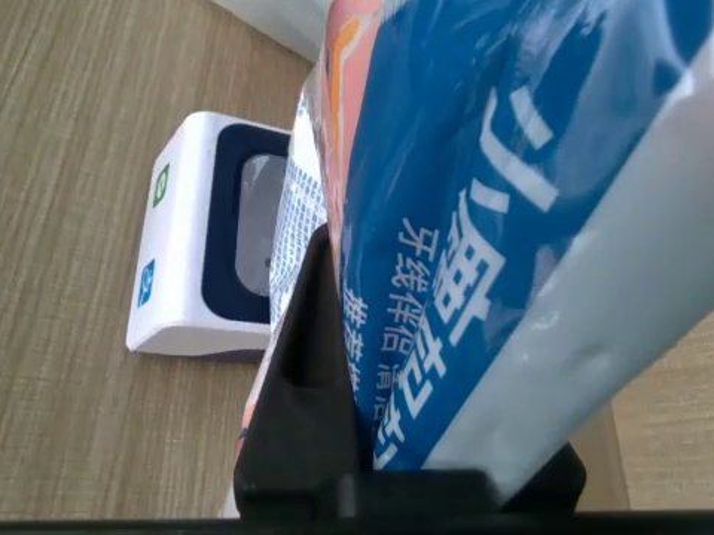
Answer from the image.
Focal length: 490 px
Of point (655, 462) and point (206, 379), which has the smaller depth?
Answer:
Point (206, 379).
Of the two, point (411, 349) and point (89, 134), which is closest to the camera?
Answer:
Point (411, 349).
Is point (213, 300) more than 7 cm from where the picture was taken? (yes/no)
Answer:
Yes.
What's the range from the camera to point (158, 122) (cm)?
Answer:
23.0 cm.
I want to know how far point (155, 143) is from the camera. I need it in cm.
Answer:
22.5 cm.
What's the distance between point (158, 122) and point (213, 300) (cm)?
Answer:
10.8 cm.
